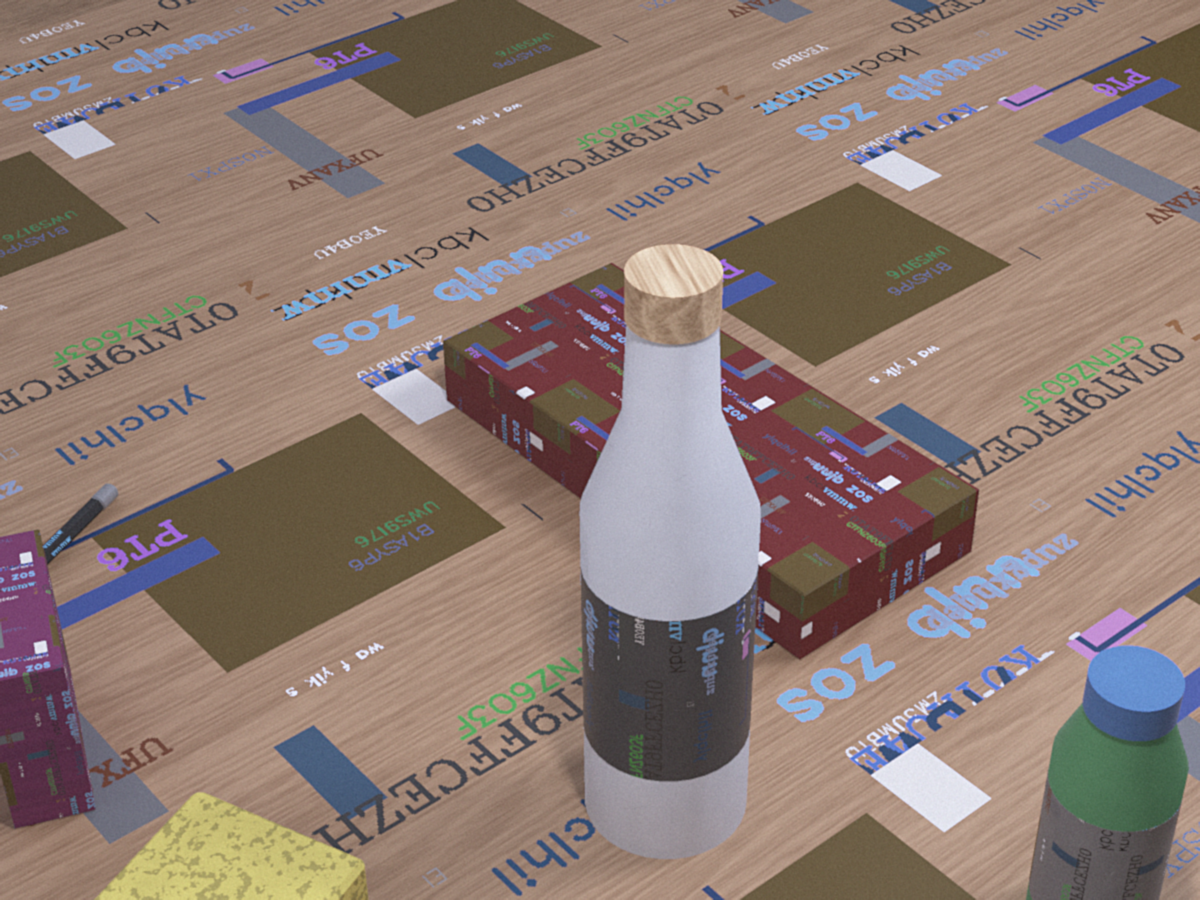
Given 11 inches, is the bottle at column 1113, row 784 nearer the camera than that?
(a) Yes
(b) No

b

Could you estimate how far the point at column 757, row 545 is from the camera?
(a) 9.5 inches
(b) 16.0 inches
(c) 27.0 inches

c

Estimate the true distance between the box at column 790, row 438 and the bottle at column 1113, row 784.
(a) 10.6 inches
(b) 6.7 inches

a

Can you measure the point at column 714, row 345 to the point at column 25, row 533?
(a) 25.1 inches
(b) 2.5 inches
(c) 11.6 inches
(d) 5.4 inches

c

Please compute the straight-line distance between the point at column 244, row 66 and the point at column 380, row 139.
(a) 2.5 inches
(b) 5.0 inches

b

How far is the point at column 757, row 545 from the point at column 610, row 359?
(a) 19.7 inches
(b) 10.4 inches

b

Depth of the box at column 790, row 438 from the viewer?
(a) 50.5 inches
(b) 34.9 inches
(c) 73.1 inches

b

